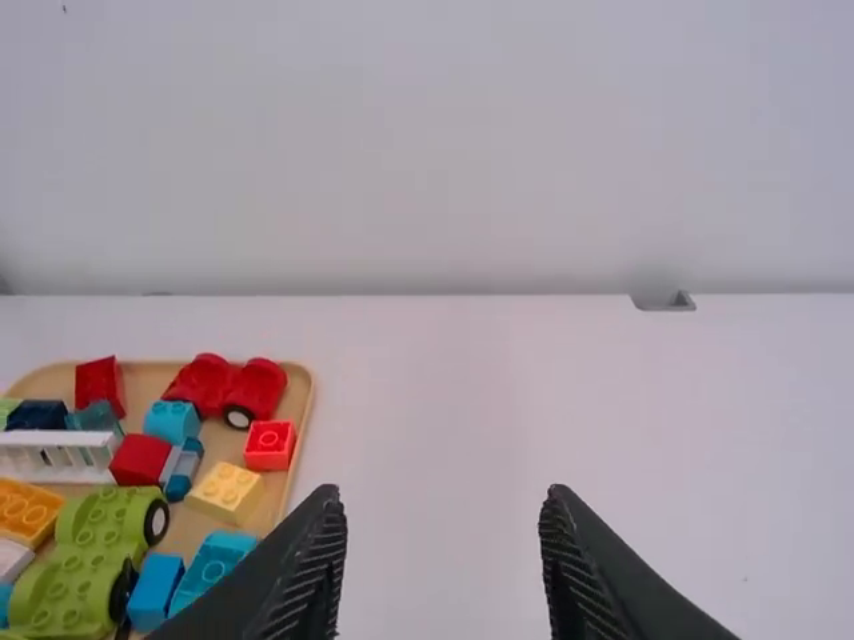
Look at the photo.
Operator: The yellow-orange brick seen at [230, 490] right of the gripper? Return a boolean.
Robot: false
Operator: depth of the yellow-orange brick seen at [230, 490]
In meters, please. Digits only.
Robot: 0.358
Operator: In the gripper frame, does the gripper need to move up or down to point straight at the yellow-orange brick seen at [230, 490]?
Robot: down
